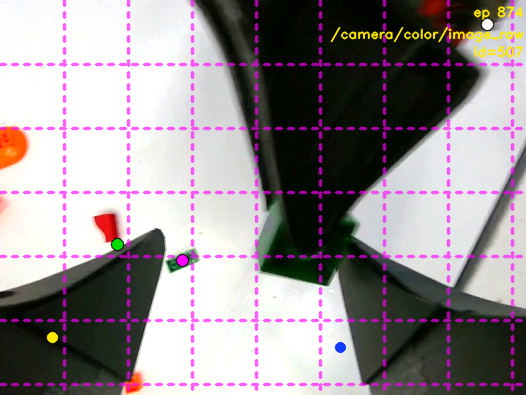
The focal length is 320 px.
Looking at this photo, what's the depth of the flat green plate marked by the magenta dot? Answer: about 0.358 m
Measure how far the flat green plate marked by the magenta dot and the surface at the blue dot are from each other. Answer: about 0.200 m
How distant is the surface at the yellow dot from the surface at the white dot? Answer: about 0.133 m
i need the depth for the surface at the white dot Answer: about 0.084 m
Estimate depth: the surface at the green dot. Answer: about 0.365 m
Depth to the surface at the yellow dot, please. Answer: about 0.072 m
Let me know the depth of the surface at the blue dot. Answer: about 0.355 m
